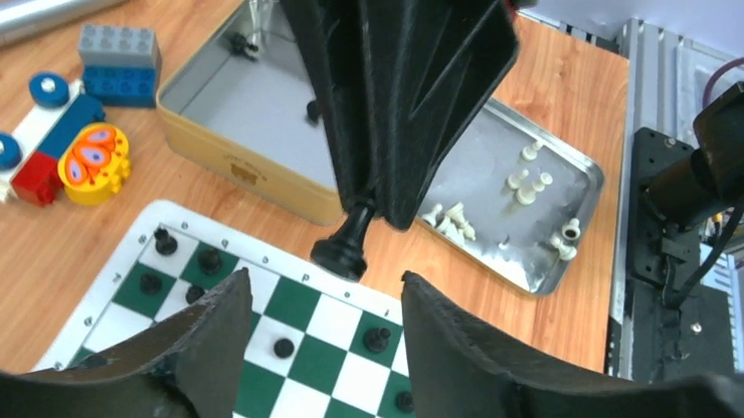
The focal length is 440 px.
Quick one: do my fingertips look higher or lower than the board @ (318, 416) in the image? Higher
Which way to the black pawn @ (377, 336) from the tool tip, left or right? Right
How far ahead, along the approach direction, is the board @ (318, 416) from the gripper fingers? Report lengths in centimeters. 1.5 centimeters
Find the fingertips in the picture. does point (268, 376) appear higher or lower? Lower
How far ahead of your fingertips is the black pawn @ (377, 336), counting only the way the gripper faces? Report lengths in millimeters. 71 millimeters
